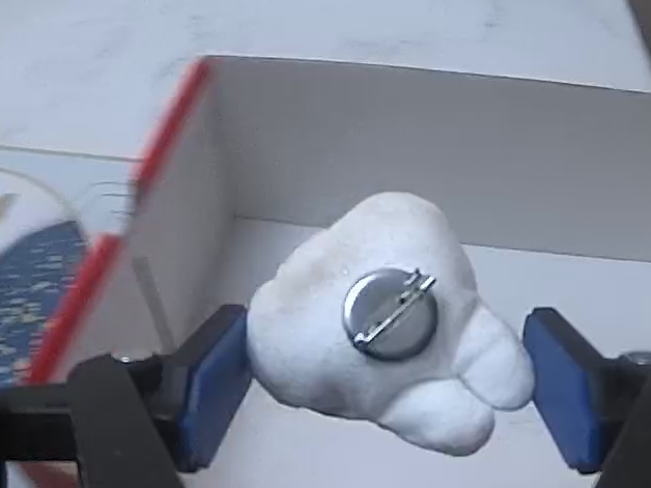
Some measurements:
Which object is larger in real-world size, the white plush toy or the round metal pin-back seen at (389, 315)? -> The white plush toy
Considering only the image's vertical axis, to reach the white plush toy, which way does the round metal pin-back need to move? -> Down
left or right: which way should the white plush toy move to be centred horizontally in the shot? -> Left
